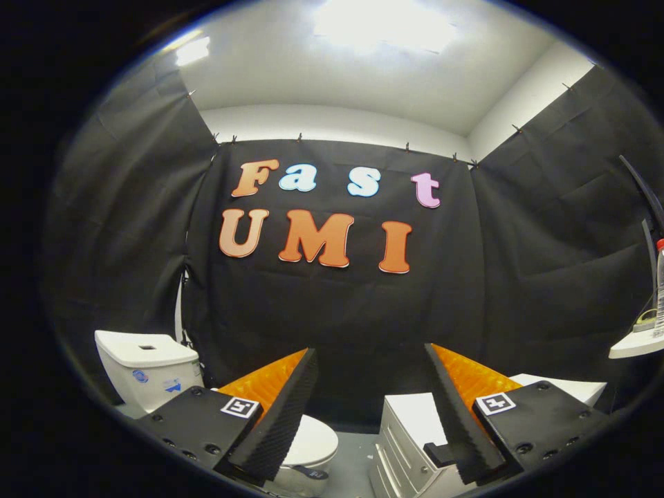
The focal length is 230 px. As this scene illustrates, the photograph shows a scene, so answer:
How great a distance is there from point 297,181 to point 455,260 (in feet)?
3.68

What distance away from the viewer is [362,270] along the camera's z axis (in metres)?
1.17

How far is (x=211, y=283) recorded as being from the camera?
4.266 feet

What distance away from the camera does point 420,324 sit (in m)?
1.05

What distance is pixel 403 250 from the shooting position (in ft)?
3.87

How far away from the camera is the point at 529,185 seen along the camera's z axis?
87.7 centimetres

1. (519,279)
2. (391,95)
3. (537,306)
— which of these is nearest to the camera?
(537,306)

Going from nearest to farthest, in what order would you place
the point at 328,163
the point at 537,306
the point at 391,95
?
the point at 537,306
the point at 328,163
the point at 391,95

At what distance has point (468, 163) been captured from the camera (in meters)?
1.44

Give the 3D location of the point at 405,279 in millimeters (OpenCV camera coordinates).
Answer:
(383, 185, 1133)

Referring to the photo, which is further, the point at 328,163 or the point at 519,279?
the point at 328,163

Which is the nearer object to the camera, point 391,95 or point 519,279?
point 519,279

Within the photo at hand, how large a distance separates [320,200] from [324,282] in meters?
0.55

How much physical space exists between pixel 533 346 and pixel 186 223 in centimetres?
220.6

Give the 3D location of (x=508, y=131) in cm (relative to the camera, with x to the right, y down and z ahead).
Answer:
(156.4, -133.1, 135.0)

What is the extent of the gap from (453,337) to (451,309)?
0.606 ft

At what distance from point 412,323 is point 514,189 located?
43.74 inches

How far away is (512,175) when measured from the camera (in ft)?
3.32

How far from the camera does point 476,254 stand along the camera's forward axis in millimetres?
1144

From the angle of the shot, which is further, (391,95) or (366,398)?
(391,95)

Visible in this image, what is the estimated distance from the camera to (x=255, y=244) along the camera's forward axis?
4.217 ft

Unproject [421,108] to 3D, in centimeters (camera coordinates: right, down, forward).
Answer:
(90.1, -183.3, 193.2)

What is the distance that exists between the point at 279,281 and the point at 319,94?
2.28 metres
